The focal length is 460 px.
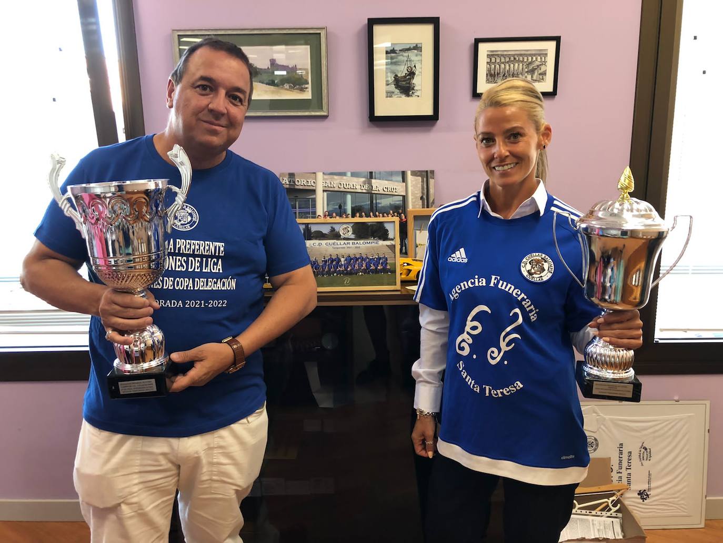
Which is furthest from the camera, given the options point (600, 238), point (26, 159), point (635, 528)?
point (26, 159)

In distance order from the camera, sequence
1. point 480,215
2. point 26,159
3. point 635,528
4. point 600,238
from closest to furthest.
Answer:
1. point 600,238
2. point 480,215
3. point 635,528
4. point 26,159

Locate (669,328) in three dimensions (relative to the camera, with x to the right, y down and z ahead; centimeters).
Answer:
(127, 24, 189)

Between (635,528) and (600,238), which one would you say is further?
(635,528)

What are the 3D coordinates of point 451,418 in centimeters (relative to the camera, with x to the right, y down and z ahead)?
(21, 35, 108)

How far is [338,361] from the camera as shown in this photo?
1.53 m

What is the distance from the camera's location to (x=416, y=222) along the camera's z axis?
1667mm

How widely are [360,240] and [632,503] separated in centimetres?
157

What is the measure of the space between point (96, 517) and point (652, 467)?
1976mm

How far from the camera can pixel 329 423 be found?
157cm

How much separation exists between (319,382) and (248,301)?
0.53 m

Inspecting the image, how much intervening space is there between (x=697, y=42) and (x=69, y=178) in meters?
2.08

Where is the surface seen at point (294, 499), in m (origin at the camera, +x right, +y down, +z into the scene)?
(-0.23, 0.80, 1.60)

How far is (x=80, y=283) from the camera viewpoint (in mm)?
1019

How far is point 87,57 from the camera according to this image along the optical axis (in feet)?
5.56

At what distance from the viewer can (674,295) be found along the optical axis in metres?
1.88

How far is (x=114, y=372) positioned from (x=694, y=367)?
2.06 metres

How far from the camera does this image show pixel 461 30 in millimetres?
1642

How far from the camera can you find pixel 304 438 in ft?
5.15

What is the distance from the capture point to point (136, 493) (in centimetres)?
108

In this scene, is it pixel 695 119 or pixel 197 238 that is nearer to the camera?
pixel 197 238

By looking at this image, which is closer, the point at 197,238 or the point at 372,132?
the point at 197,238

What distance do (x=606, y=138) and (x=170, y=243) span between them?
1568 millimetres
